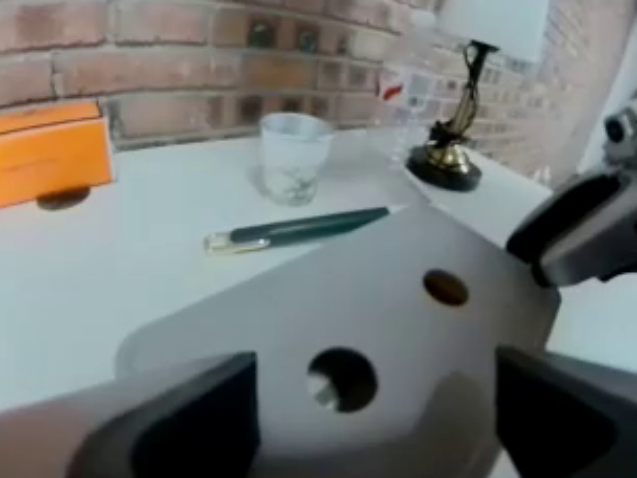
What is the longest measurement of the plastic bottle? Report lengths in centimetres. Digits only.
20.9
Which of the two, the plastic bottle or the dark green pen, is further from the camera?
plastic bottle
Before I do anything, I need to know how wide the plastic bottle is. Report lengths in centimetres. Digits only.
7.7
